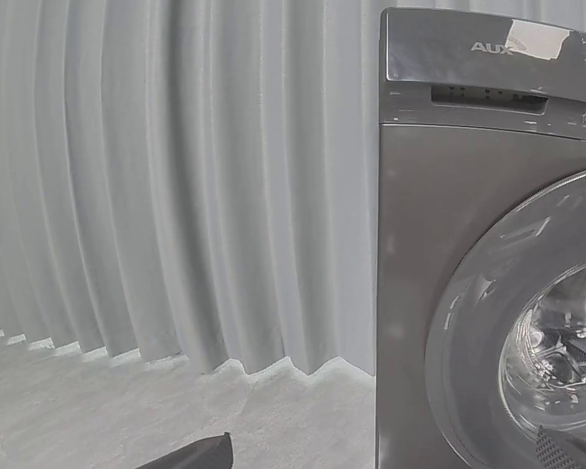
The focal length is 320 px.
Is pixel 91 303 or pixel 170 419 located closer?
pixel 170 419

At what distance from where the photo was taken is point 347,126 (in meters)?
0.822

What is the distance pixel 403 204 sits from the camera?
0.328m

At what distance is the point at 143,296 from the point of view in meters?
1.101

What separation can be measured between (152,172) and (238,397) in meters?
0.721

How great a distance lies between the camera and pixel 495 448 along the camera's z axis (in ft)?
1.075

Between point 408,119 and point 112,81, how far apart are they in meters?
1.000

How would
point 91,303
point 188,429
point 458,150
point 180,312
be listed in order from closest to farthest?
point 458,150 < point 188,429 < point 180,312 < point 91,303

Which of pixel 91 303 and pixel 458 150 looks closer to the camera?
pixel 458 150

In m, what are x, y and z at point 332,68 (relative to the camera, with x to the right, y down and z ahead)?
(0.087, -0.435, 0.811)

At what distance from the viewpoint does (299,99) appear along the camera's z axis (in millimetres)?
835

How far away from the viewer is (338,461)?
26.22 inches

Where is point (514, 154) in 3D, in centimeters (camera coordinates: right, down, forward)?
(21.9, -8.9, 27.8)

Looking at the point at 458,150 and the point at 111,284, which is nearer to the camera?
the point at 458,150

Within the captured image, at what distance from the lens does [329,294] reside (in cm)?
96.8

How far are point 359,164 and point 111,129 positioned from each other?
2.517 ft

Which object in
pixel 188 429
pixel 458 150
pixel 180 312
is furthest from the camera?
pixel 180 312

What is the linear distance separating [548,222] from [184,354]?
122.2 centimetres

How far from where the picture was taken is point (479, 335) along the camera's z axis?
1.006 ft

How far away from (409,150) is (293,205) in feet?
1.905

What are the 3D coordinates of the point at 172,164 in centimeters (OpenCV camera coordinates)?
(-35.0, -20.3, 94.1)

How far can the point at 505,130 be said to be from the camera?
27.6 cm

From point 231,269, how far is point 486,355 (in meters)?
0.769
